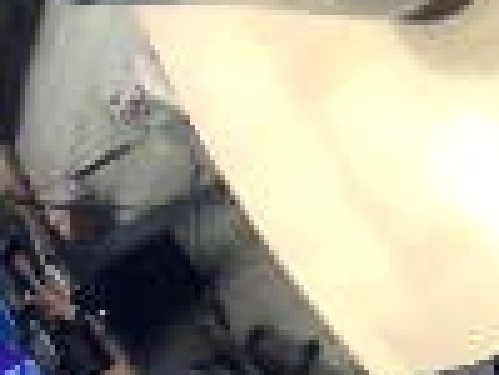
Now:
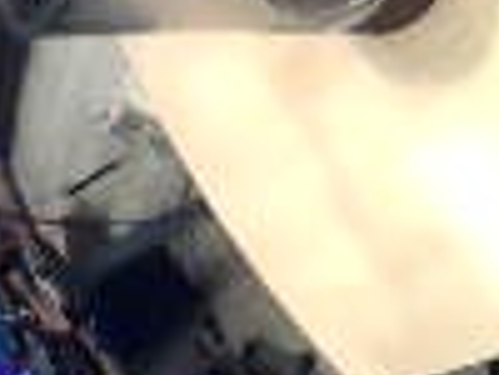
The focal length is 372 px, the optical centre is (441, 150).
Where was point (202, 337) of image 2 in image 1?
[207, 324]
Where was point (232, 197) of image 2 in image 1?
[255, 182]
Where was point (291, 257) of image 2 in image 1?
[316, 246]
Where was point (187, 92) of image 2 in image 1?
[212, 77]
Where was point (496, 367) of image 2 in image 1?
out of view
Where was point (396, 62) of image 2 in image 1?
[435, 53]
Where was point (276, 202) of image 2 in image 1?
[304, 190]
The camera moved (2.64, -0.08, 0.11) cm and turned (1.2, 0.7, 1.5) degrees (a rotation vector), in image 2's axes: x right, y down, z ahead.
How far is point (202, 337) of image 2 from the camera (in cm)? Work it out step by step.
Match in image 1: (207, 324)
Lens distortion: too large to triangulate
Depth by eye ≈ 179.2 cm
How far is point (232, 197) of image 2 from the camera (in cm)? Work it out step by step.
Match in image 1: (255, 182)
Lens distortion: too large to triangulate
Depth by eye ≈ 39.1 cm
